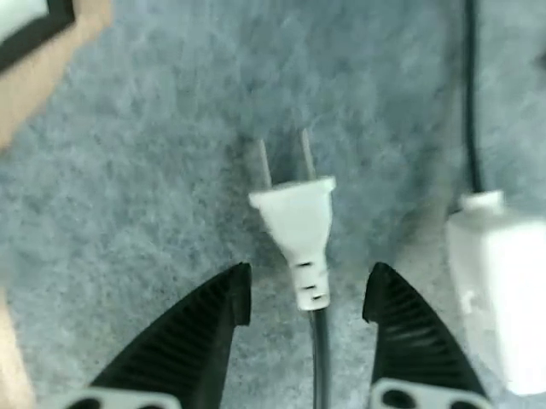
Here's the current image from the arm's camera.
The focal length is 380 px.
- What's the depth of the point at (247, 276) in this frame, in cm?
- 11.6 centimetres.
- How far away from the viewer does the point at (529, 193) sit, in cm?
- 12.4 centimetres.
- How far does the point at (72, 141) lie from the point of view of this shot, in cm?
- 10.5 centimetres.
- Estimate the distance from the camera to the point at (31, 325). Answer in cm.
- 11.6 centimetres.
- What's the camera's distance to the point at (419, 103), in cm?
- 11.3 centimetres.
